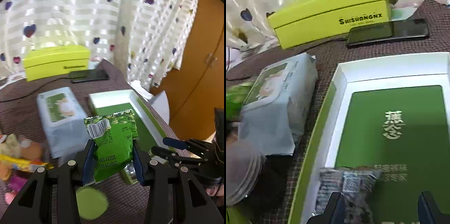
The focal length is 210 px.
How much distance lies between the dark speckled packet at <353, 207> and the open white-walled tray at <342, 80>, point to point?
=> roughly 17.6 centimetres
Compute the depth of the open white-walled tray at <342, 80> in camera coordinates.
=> Somewhere near 28.7 centimetres.
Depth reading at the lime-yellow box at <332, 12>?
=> Depth: 43.0 centimetres.
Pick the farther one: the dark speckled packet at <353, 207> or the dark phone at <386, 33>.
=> Looks like the dark phone.
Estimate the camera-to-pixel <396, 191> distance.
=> Roughly 17.2 centimetres.
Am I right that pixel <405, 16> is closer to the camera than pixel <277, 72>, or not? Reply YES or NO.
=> NO
